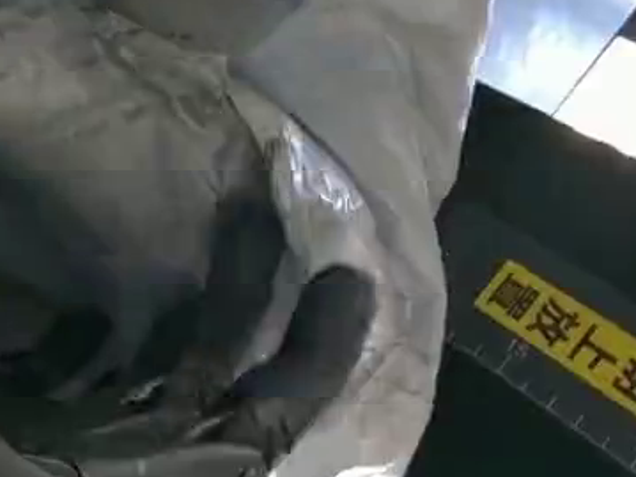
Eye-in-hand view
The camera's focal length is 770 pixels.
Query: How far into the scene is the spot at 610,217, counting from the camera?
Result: 335 millimetres.
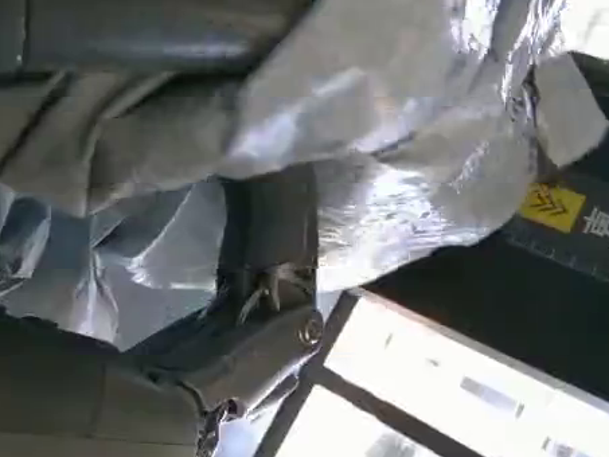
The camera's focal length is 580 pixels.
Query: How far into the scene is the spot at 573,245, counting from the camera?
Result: 317 millimetres.
